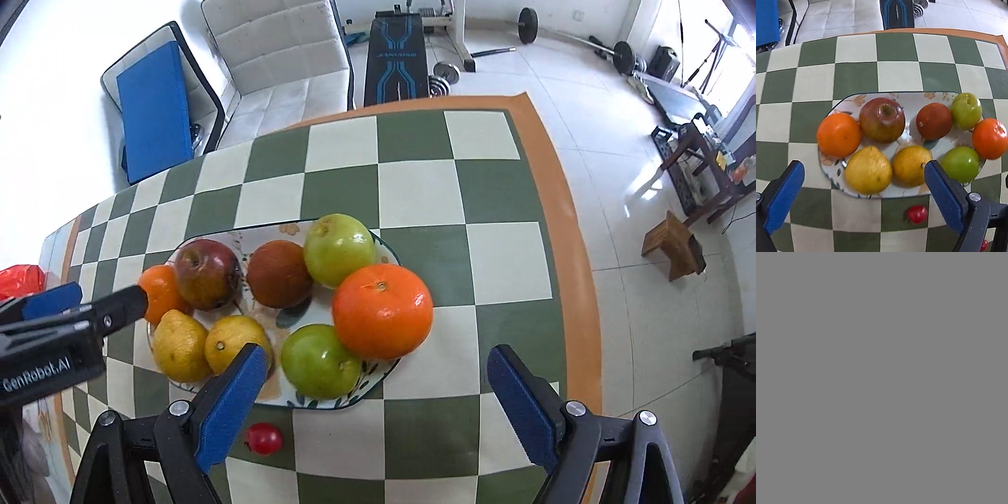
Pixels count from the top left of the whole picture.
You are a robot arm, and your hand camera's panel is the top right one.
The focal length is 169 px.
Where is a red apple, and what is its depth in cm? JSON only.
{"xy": [882, 118], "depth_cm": 21.1}
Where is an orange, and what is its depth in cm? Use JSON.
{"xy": [990, 138], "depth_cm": 18.1}
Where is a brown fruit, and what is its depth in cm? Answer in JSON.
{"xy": [934, 118], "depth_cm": 21.6}
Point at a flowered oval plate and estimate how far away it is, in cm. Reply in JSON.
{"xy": [917, 98], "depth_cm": 25.8}
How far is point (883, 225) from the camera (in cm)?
23.0
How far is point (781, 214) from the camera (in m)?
0.07
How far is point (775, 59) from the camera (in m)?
0.33
